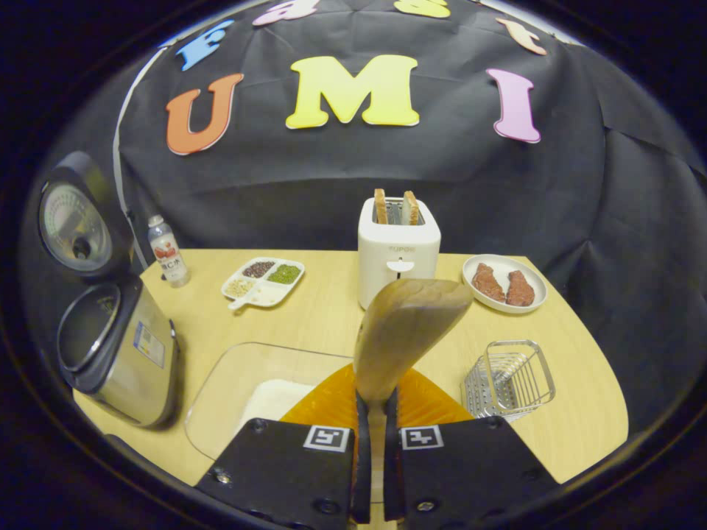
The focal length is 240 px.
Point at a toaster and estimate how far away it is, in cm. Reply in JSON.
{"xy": [400, 247], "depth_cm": 31.9}
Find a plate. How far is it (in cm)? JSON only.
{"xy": [501, 263], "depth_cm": 51.2}
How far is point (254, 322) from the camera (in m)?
0.375
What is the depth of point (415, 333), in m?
0.078
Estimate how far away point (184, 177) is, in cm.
52.3
